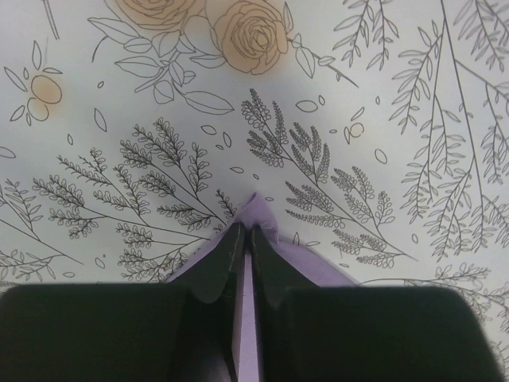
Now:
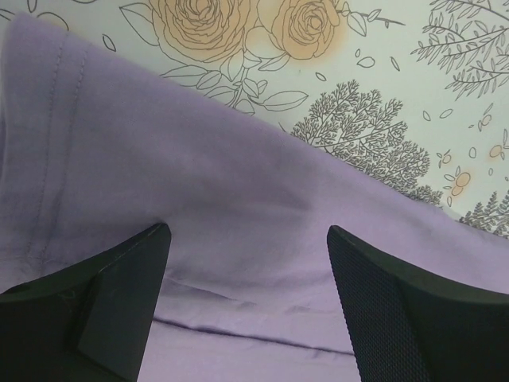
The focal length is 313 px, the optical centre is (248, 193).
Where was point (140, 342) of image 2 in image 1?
on the gripper
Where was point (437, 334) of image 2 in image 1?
on the gripper
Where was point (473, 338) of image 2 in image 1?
on the gripper
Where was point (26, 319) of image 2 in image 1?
on the gripper
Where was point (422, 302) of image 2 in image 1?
on the gripper
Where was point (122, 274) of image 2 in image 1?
on the gripper
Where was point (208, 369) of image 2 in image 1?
out of view
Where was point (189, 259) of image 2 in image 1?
out of view
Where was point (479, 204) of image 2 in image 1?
out of view
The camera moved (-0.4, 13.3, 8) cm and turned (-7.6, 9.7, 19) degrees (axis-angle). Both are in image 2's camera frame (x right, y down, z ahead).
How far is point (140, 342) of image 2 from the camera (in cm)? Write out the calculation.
Match in image 1: it moves with the camera, so can't triangulate
Depth by eye ≈ 11.4 cm
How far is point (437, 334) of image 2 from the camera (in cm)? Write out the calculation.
Match in image 1: it moves with the camera, so can't triangulate
Depth by eye ≈ 6.2 cm
